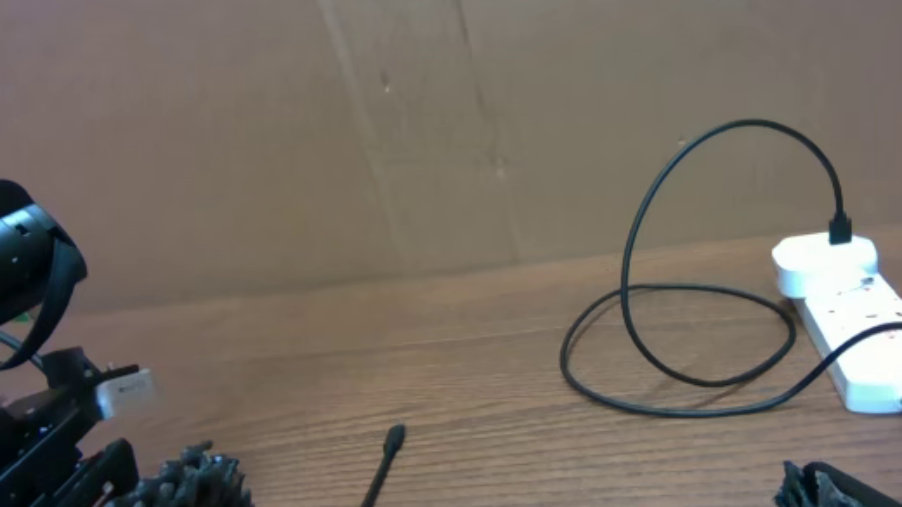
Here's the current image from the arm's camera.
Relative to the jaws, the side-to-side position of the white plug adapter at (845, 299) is 22.8 centimeters to the right.
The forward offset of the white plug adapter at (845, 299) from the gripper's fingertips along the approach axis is 28.8 centimeters.
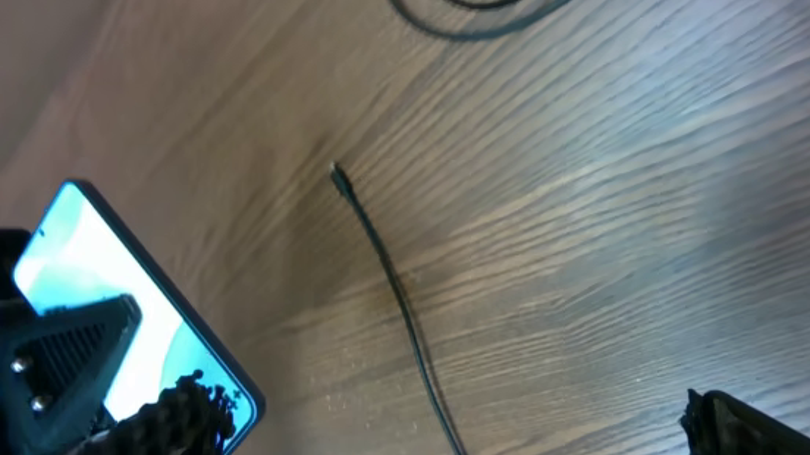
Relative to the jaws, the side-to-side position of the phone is 19.1 centimeters to the left.
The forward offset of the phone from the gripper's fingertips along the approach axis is 13.7 centimeters.
